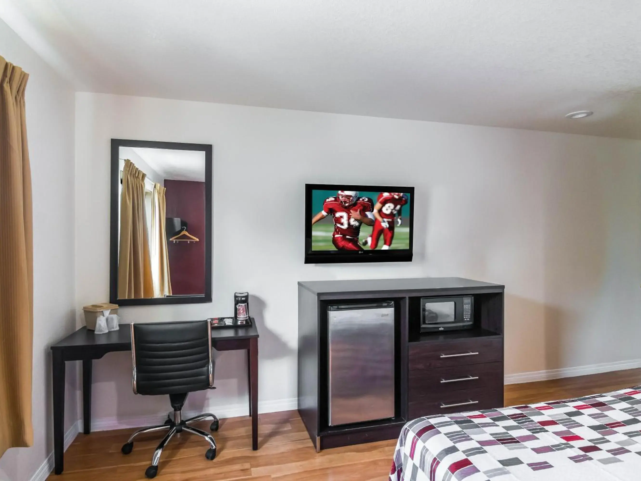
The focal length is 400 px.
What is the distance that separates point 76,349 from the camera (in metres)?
2.41

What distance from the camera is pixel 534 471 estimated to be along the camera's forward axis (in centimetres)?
135

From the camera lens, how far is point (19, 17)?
1927 mm

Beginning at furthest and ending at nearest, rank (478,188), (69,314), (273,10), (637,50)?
(478,188)
(69,314)
(637,50)
(273,10)

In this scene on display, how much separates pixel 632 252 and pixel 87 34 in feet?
17.3

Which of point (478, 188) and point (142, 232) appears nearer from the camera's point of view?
point (142, 232)

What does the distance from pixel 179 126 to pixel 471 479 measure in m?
2.90

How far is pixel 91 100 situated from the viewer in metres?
2.90

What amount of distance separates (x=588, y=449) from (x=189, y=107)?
10.3ft

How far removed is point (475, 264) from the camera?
3820 mm

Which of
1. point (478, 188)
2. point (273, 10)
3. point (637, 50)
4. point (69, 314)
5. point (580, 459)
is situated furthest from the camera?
point (478, 188)

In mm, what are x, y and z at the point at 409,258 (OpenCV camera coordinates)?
(794, 164, 3565)

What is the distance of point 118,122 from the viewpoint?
2954 mm

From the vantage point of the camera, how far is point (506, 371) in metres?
3.93

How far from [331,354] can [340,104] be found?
6.28 ft

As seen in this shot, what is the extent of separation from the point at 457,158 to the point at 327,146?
1.27 meters

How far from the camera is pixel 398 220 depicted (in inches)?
137

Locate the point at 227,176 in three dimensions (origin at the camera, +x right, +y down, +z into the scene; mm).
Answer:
(-747, -510, 3174)

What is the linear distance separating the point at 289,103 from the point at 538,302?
310cm

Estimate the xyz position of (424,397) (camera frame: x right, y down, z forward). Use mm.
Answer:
(749, 1132, 2898)

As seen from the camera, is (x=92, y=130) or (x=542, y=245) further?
(x=542, y=245)

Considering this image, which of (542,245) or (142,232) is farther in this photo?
(542,245)

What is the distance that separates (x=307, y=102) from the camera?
3123 mm
